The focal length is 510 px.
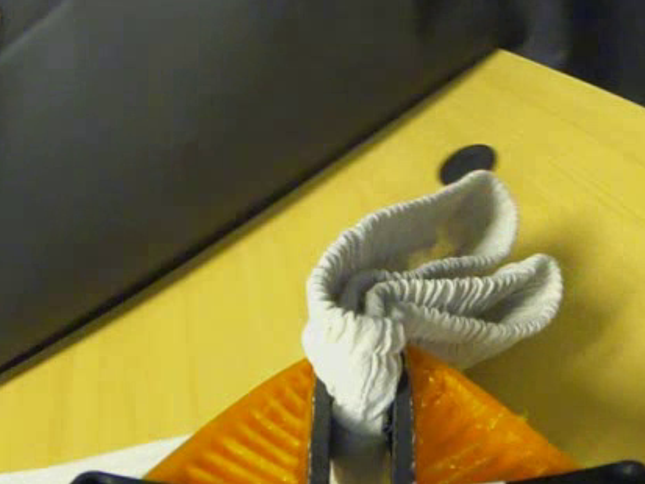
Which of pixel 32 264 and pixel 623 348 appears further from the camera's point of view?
pixel 32 264

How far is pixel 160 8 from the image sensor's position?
14.86 inches

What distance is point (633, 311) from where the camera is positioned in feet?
0.647

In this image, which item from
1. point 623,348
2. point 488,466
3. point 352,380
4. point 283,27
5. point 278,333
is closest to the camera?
point 488,466

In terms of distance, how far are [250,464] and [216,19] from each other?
16.52 inches

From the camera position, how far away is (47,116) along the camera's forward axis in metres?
0.416

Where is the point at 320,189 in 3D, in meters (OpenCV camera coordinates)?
(-0.001, -0.050, 0.420)

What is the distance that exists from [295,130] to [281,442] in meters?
0.398

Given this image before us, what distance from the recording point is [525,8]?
0.482 m

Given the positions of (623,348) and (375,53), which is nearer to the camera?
(623,348)

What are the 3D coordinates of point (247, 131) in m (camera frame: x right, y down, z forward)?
(-0.072, -0.117, 0.461)

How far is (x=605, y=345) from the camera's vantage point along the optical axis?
19.5 centimetres

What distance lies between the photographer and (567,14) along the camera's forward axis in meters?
0.485

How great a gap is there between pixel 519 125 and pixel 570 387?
227 mm

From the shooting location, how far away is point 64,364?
16.61 inches

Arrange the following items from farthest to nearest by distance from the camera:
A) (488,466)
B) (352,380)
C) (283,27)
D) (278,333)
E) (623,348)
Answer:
(283,27)
(278,333)
(623,348)
(352,380)
(488,466)

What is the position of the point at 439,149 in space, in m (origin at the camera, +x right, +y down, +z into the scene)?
(0.091, -0.080, 0.372)

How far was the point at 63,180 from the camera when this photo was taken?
0.450m

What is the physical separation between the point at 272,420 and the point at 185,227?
379 millimetres

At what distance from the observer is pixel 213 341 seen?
34.3 centimetres

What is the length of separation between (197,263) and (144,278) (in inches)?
2.89

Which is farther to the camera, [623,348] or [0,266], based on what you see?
[0,266]

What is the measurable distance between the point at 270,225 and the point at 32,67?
279 mm
